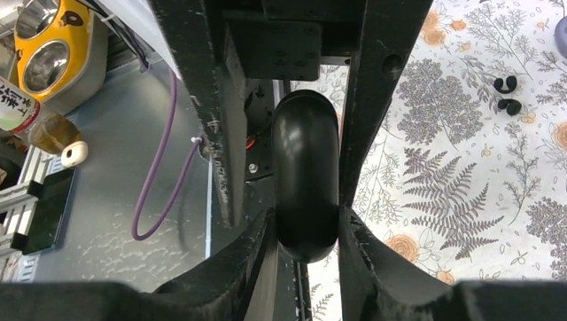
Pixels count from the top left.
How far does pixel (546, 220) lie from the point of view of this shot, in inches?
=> approx. 15.1 in
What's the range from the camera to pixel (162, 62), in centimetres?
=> approx. 81.7 cm
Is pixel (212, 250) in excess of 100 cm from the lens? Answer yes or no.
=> no
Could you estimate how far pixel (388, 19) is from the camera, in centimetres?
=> approx. 12.2 cm
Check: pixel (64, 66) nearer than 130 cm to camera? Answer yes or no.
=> yes
